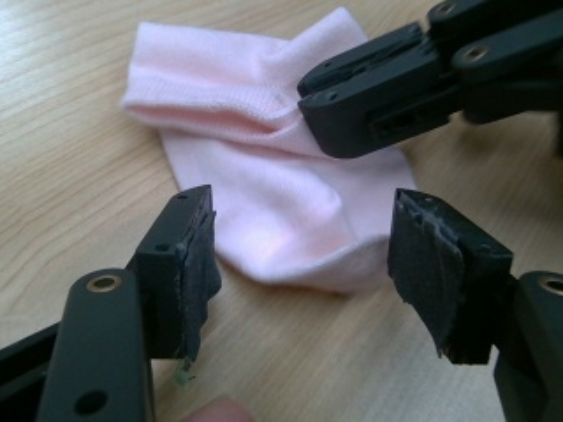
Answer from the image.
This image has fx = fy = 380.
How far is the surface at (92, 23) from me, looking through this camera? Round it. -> 0.15 m.
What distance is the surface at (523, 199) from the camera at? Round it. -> 0.15 m.
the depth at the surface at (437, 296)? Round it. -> 0.08 m.
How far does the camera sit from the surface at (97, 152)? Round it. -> 0.12 m.
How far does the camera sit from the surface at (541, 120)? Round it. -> 0.18 m.
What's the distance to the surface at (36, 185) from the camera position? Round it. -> 0.11 m.
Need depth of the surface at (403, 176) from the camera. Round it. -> 0.14 m.
